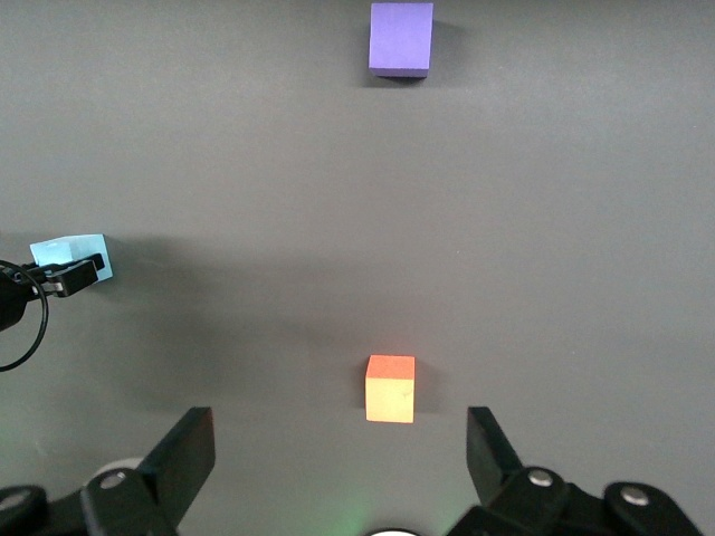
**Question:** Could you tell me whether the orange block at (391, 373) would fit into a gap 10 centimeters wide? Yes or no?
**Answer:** yes

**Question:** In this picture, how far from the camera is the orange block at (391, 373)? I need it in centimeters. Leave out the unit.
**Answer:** 54.8

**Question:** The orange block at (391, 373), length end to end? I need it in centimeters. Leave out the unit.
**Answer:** 8.4

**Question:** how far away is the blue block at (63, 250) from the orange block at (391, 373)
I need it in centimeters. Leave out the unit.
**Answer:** 44.3

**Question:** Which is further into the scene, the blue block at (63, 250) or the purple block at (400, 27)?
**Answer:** blue block

